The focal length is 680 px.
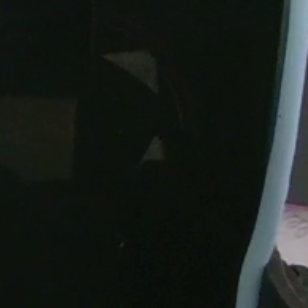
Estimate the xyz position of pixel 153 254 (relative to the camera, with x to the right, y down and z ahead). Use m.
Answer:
(-0.001, 0.013, 0.094)

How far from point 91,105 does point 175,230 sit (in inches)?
0.79

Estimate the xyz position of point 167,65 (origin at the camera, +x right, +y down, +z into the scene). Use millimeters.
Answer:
(1, -11, 89)

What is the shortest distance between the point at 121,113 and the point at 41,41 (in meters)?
0.01

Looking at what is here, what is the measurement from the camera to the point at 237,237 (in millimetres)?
97

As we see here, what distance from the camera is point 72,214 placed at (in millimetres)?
89

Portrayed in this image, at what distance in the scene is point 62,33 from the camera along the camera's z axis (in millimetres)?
84

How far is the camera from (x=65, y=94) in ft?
0.28

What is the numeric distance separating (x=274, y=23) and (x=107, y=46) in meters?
0.02

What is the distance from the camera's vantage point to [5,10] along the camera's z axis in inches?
3.20

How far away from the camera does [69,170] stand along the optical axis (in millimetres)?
88

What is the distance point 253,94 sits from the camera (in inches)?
3.66

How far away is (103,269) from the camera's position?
0.09m

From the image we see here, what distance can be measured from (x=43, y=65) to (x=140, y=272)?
0.03 metres

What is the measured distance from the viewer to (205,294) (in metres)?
0.10

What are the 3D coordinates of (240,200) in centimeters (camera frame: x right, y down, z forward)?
(1.0, 0.6, 9.6)
